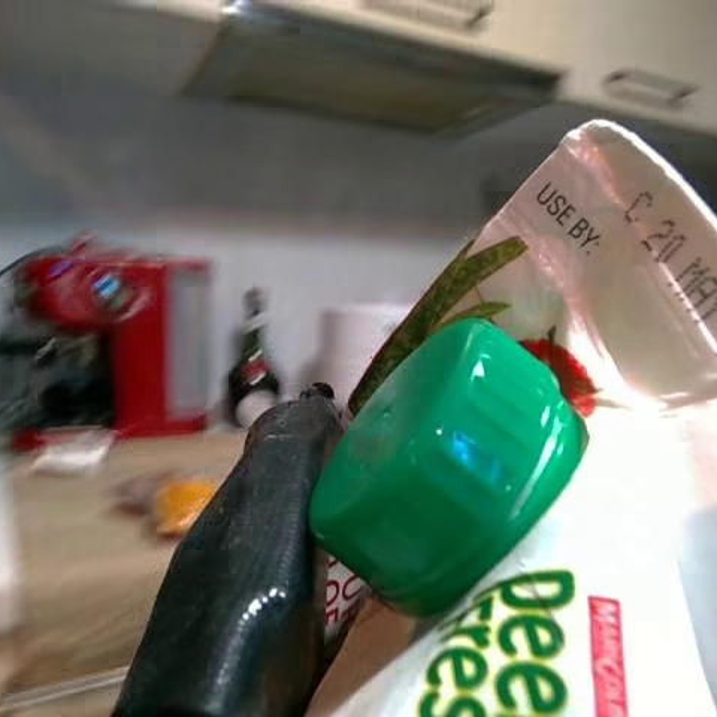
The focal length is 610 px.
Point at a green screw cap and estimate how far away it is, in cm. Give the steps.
Pixel: (465, 444)
Endpoints: (358, 572), (536, 361)
Span in the image = √((536 − 358)² + (572 − 361)²) = 276 px
Physical span ≈ 3.0 cm
Distance = focal length × physical span ÷ span in the image = 610 × 3.0 ÷ 276 = 6.6 cm
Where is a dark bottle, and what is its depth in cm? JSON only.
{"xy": [253, 381], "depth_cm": 99.0}
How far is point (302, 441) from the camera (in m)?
0.073
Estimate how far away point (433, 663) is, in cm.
6.2
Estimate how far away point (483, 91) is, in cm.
96.0
